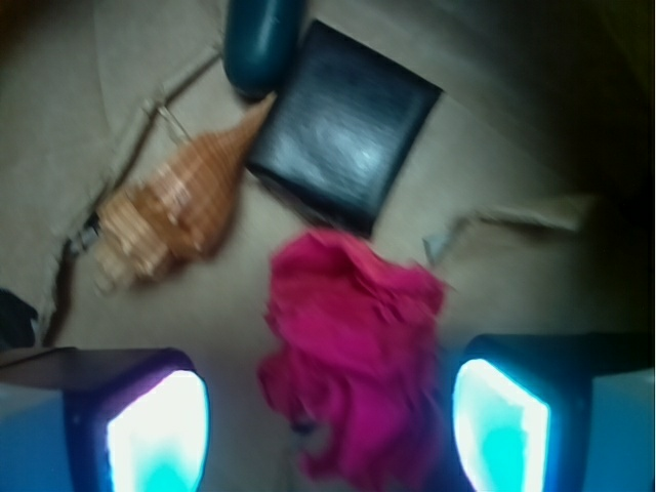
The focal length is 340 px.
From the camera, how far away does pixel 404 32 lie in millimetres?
109

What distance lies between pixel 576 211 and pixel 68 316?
0.172 m

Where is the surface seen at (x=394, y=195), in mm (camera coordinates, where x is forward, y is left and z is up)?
(115, -28, 19)

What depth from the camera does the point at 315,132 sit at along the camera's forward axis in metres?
0.095

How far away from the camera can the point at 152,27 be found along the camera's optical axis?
113 millimetres

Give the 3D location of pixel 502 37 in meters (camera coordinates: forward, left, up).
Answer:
(0.105, -0.063, 0.071)

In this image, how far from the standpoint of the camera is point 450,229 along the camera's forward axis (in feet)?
0.377

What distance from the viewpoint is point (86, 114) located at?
0.114 meters

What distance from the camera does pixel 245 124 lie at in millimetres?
101

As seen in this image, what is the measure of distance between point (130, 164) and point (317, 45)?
73 mm

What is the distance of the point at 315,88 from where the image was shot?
0.094 metres

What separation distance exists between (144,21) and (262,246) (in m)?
0.091

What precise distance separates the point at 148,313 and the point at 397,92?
0.107 m

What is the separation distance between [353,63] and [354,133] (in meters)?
0.020

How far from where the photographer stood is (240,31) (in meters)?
0.096

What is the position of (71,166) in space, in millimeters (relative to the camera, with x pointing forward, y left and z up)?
(115, 85, 30)

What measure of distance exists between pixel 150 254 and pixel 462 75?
4.46 inches

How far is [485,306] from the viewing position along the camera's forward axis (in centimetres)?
11.6
